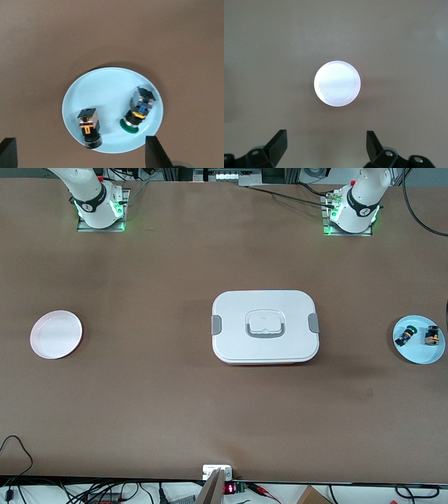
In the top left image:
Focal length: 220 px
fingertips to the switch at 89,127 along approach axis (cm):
21.8
